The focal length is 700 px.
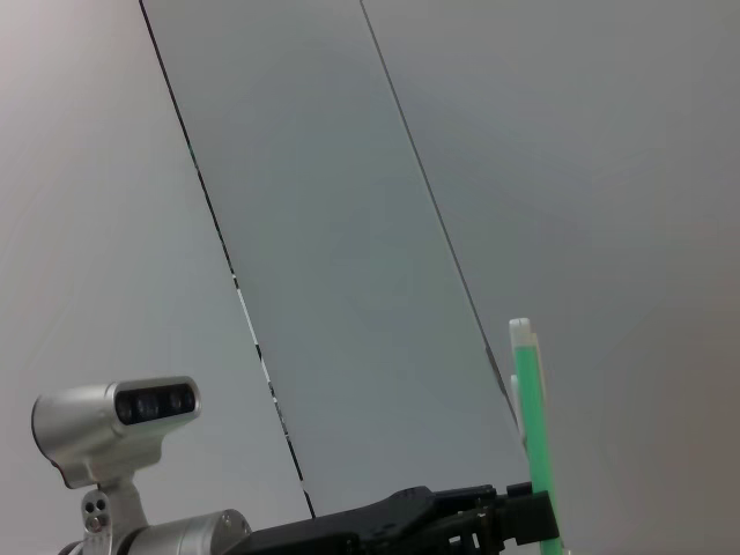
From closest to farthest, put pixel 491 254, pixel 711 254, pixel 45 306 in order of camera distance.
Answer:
pixel 711 254 < pixel 491 254 < pixel 45 306

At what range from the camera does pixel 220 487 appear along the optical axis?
91.1 cm

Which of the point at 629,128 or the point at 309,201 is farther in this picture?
the point at 309,201

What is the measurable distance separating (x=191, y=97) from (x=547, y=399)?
25.96 inches

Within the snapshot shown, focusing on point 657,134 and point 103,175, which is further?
point 103,175

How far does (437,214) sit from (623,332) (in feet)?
0.71

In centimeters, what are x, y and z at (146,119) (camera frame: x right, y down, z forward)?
(-32.9, -22.7, 100.2)

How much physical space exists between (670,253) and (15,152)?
0.79 metres

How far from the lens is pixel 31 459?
808 millimetres

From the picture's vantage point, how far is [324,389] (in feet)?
2.94

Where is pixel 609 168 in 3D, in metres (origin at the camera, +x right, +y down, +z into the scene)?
(0.181, -0.087, 0.550)

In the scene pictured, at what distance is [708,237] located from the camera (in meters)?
0.50

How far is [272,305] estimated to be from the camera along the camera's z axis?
3.110 feet

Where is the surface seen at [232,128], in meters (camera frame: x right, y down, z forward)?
(-0.193, -0.201, 0.935)

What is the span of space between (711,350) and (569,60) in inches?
9.75

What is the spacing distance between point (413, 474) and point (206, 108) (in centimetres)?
56.4

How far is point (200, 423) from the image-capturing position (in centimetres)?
91.9

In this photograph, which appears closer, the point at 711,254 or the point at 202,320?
the point at 711,254

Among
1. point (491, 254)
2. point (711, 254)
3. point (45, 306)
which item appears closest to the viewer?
point (711, 254)

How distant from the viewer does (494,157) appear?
2.068 ft

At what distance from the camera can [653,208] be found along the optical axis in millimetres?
530

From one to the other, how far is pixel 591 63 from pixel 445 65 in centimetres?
15.1

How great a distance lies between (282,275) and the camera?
36.07 inches
